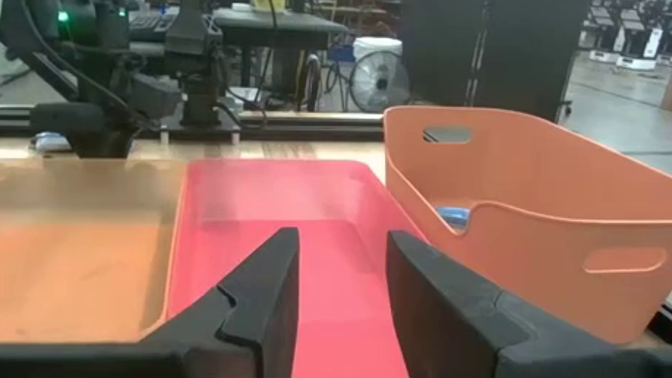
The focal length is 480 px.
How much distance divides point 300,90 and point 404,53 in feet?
6.828

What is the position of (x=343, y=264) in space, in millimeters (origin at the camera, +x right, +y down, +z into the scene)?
(6, 68, 441)

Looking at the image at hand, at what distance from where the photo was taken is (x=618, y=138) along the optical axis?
11.815 feet

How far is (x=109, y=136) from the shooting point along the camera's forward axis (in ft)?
1.566

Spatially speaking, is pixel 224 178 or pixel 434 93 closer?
pixel 224 178

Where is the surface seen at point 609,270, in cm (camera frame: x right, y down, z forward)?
(17.9, 5.3, 32.9)

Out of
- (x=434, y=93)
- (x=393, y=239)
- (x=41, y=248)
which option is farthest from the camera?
(x=434, y=93)

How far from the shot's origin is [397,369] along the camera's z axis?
0.330 meters

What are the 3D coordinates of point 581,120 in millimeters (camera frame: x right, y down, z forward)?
(1965, -552, 3942)

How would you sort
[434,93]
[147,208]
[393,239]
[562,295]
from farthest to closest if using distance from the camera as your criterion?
[434,93] > [147,208] > [562,295] > [393,239]

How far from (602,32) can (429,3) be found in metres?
2.450

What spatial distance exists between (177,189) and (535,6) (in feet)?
9.020

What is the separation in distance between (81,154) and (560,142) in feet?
1.663

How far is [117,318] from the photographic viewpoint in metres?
0.340

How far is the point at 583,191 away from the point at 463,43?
2.686 m

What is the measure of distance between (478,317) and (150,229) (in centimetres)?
43.9

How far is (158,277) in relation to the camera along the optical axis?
0.389 metres

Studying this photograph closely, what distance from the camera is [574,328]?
0.217 ft

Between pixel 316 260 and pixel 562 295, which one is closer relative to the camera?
pixel 562 295

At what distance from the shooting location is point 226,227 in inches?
18.79

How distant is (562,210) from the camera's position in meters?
0.503

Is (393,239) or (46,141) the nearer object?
(393,239)

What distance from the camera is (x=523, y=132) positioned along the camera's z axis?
0.555 meters
